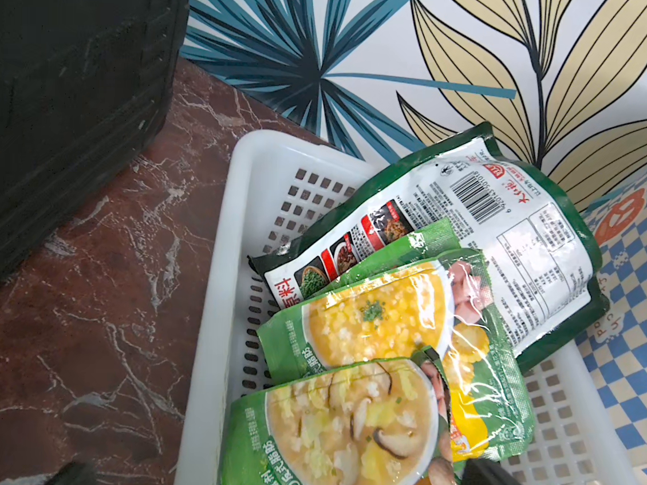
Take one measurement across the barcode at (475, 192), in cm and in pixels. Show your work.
Real size ≈ 3.2 cm
Edges: (464, 177), (493, 215)
Size in pixels = √((493 − 464)² + (215 − 177)²) = 48 px
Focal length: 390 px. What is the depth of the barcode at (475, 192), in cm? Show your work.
Depth = focal length × real size ÷ size in pixels = 390 × 3.2 ÷ 48 = 26.0 cm
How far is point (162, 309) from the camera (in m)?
0.282
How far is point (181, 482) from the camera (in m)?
0.135
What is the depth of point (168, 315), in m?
0.281
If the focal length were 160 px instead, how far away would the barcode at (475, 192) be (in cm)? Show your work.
Depth = focal length × real size ÷ size in pixels = 160 × 3.2 ÷ 48 = 10.7 cm
